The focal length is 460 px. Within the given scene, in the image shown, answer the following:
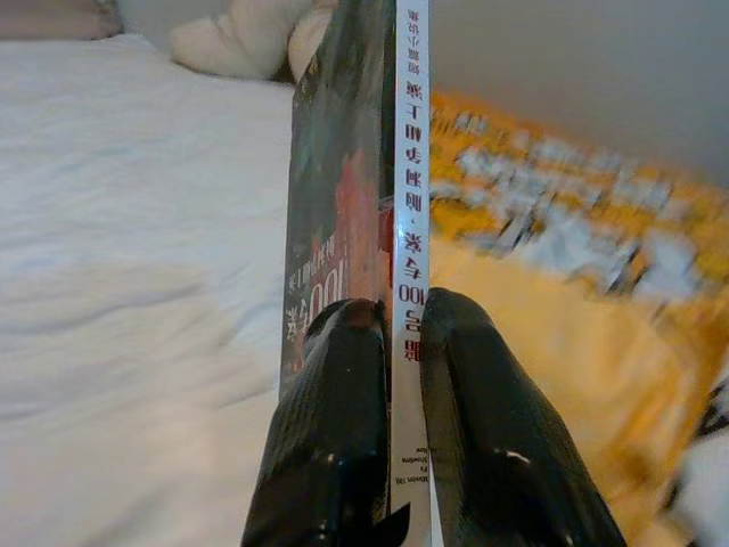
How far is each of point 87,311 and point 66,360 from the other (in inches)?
1.79

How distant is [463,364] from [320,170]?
12.6 cm

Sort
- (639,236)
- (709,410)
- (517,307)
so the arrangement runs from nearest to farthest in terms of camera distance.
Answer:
(709,410) < (517,307) < (639,236)

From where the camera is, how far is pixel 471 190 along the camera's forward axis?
63.5 centimetres

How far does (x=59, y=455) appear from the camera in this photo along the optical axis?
212mm

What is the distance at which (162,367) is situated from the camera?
26.7cm

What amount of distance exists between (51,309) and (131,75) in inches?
27.92

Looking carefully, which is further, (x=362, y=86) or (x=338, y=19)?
(x=338, y=19)

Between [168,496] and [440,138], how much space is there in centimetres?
75.9

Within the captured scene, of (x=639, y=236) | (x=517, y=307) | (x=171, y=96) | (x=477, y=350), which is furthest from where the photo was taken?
(x=171, y=96)

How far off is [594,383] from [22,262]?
38.2cm

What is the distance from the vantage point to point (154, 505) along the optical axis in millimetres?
201

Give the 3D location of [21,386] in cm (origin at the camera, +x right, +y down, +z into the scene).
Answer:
(-17.6, 5.9, 23.9)

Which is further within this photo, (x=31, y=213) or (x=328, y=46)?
(x=31, y=213)

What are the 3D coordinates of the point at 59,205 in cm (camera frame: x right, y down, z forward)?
(-27.1, -5.9, 41.4)

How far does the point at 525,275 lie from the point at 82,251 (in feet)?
1.102

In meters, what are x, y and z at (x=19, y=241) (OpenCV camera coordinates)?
(-0.262, -0.024, 0.354)

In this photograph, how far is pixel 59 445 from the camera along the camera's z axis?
217 millimetres

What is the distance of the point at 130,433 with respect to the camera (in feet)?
0.748

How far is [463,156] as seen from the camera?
2.553 feet

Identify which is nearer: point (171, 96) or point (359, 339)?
point (359, 339)

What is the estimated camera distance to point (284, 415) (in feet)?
0.221

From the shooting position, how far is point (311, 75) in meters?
0.208
